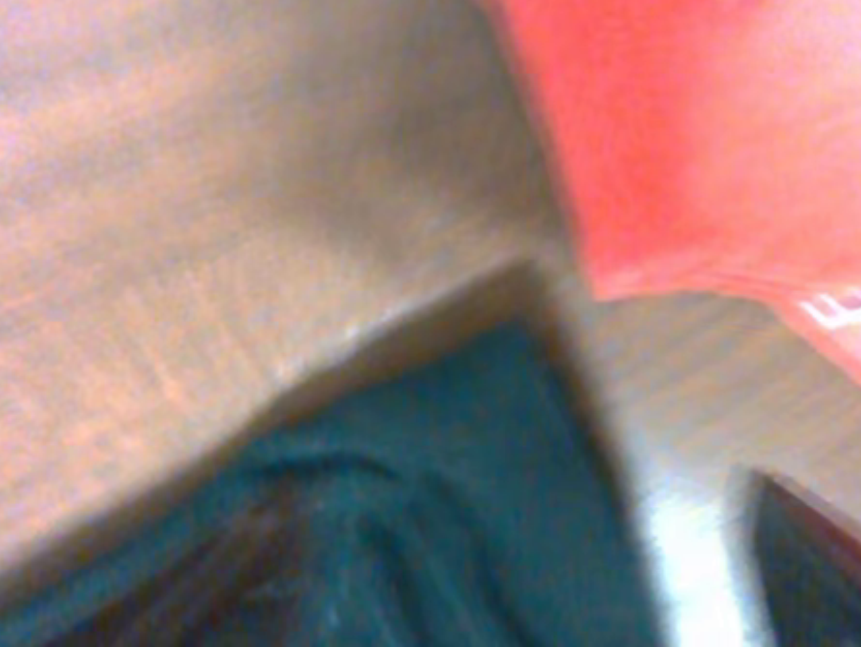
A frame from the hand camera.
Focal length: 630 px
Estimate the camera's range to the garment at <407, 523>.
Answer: Around 16.1 cm
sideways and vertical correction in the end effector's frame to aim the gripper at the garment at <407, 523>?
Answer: Left: 2.9 cm / down: 4.9 cm
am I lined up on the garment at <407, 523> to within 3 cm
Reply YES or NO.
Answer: NO
